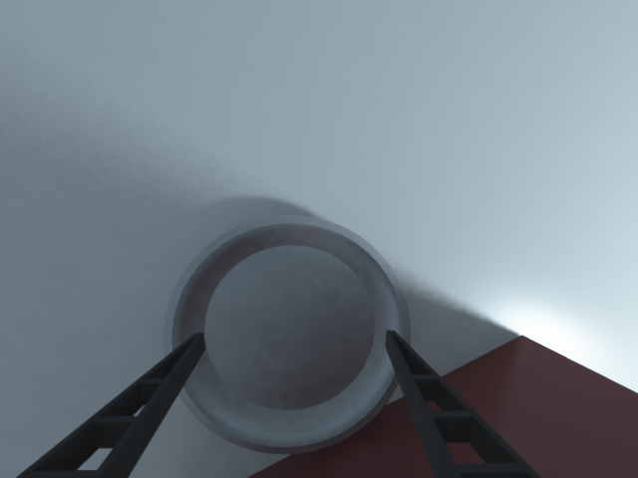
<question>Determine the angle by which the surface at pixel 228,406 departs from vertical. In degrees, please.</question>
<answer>60</answer>
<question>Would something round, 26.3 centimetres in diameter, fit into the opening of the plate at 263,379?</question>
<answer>no</answer>
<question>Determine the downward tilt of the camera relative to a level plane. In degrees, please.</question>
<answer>84</answer>
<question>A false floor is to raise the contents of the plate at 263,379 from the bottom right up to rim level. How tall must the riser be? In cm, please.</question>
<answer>1.2</answer>
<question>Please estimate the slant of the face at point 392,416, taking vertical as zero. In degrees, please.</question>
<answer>0</answer>
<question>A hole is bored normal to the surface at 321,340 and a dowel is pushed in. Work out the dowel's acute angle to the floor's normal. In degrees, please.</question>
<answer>0</answer>
